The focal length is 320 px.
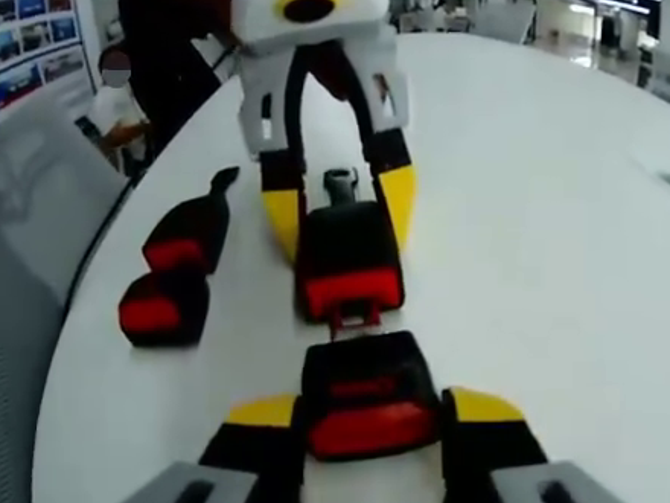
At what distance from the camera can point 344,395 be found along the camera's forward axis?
0.333 ft

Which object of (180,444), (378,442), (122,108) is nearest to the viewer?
(378,442)

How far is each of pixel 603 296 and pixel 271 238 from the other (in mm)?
219

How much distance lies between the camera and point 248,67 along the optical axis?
15.1 centimetres

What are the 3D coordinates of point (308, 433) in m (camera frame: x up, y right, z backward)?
(-0.061, -0.010, -0.096)

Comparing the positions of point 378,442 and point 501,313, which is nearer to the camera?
point 378,442

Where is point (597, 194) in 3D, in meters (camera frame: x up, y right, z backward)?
(0.050, 0.223, -0.205)

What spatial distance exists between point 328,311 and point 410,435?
0.243 ft

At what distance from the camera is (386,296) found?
0.487 feet

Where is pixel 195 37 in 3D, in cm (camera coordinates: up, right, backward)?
(73.4, -49.8, -85.8)

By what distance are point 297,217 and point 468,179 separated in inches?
5.95

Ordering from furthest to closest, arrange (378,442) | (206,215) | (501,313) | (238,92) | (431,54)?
(431,54) > (238,92) > (206,215) > (501,313) > (378,442)

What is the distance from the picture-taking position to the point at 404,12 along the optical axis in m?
4.150

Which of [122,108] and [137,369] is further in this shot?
[122,108]

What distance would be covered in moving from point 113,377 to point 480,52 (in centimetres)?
105.4

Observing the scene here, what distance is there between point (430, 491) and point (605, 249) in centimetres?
18.8

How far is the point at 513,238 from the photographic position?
184 millimetres

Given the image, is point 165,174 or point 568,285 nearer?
point 568,285

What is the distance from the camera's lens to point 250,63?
15.0cm

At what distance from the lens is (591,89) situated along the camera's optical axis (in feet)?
1.482

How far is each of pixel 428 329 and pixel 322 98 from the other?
1.454ft

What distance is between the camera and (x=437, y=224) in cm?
20.6

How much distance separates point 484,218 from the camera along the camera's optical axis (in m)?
0.203
